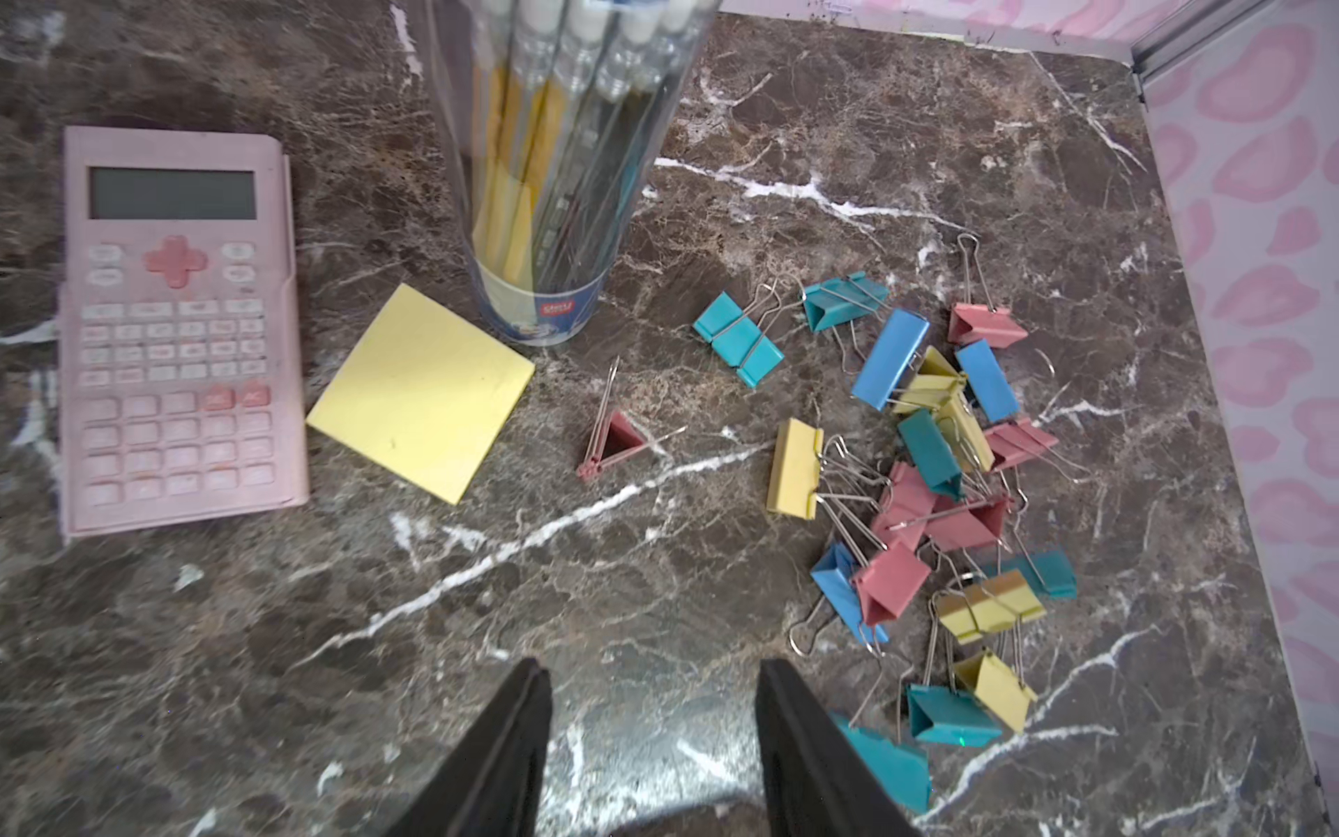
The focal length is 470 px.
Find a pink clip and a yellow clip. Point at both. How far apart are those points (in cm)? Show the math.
Pink clip: pixel (973, 323), depth ~ 32.4 cm
Yellow clip: pixel (792, 486), depth ~ 26.8 cm
Gap in the image plane ~ 17.2 cm
Depth gap = 32.4 - 26.8 = 5.6 cm
Distance = sqrt(gap in the image plane**2 + depth gap**2) = sqrt(17.2**2 + 5.6**2) = 18.1 cm
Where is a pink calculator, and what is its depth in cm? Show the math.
Position in the image: (183, 440)
Opposite edges: (177, 132), (185, 521)
Size in pixels = sqrt((185 - 177)**2 + (521 - 132)**2) = 389 px
Physical size ~ 16.2 cm
Depth = focal length * physical size / size in pixels = 470 * 16.2 / 389 = 19.6 cm
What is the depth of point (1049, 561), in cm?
28.6
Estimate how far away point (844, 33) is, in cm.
34.8
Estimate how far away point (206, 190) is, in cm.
21.0
